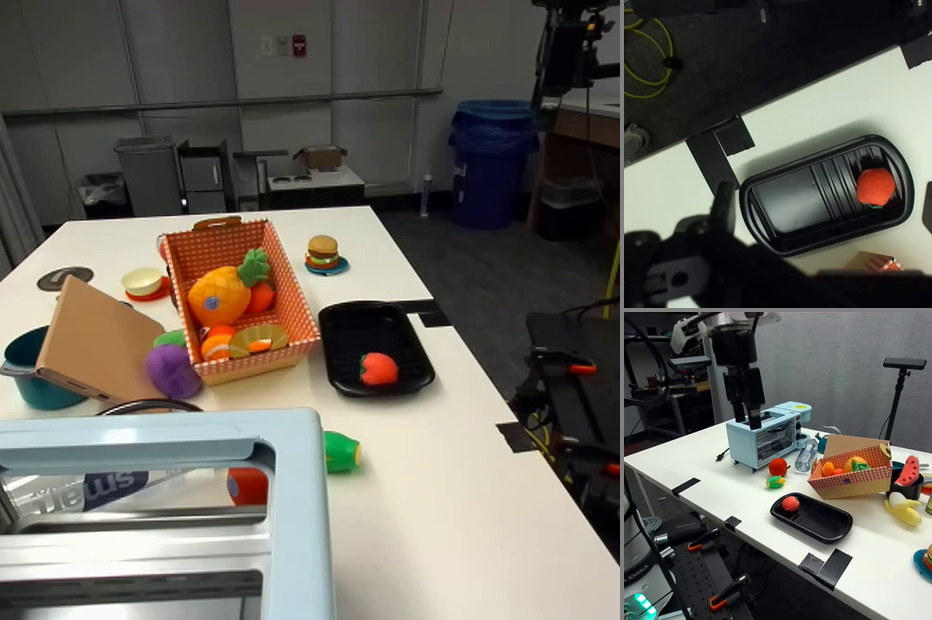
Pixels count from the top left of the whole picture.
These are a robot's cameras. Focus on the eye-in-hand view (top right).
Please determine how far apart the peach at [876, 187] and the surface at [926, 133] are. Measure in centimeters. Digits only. 10.8
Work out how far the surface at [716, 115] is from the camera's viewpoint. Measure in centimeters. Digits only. 141.0
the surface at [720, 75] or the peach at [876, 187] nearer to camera peach at [876, 187]
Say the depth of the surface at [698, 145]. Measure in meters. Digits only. 0.560
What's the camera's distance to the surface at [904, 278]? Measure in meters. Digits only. 0.098
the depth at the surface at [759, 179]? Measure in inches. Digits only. 20.9
